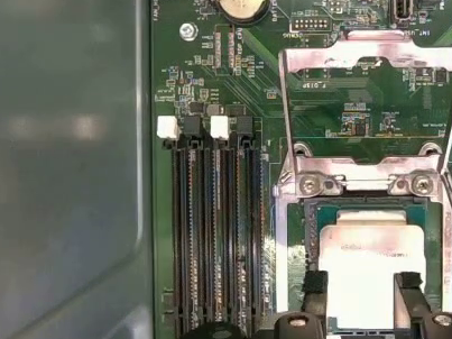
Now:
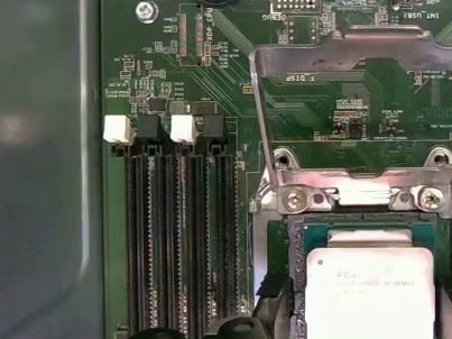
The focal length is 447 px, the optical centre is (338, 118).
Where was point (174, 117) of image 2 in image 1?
[213, 117]
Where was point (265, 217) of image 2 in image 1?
[285, 200]
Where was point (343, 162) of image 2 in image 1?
[350, 154]
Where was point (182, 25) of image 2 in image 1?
[217, 42]
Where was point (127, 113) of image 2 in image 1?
[174, 114]
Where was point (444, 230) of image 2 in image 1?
[434, 212]
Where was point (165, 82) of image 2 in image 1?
[203, 89]
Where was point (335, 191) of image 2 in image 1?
[343, 178]
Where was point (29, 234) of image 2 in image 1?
[103, 208]
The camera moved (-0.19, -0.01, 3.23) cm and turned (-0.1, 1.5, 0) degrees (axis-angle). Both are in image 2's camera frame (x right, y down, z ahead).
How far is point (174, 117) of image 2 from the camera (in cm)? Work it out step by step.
In image 1: (213, 117)
Lens distortion: small
Corrected for the turn = (213, 117) rotated by (0.1, -1.5, 0) degrees = (200, 116)
Parallax in x = 200 - 174 = 26 px
Pixels from centre = 200 - 338 = -138 px
Depth = (focal length × move right - pixels from centre × move ahead) / parallax = (447 × (-0.19) - (-138) × 3.23) / 26 = (-84.93 - (-445.74)) / 26 = 360.81 / 26 = 13.9 cm
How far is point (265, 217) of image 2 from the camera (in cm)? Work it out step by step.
In image 1: (285, 200)
Lens distortion: small
Corrected for the turn = (285, 200) rotated by (0.1, -1.5, 0) degrees = (273, 199)
Parallax in y = 199 - 217 = -18 px
Pixels from centre = 199 - 118 = 81 px
Depth = (focal length × move down - pixels from centre × move ahead) / parallax = (447 × (-0.01) - 81 × 3.23) / (-18) = (-4.47 - 261.63) / (-18) = -266.1 / (-18) = 14.8 cm
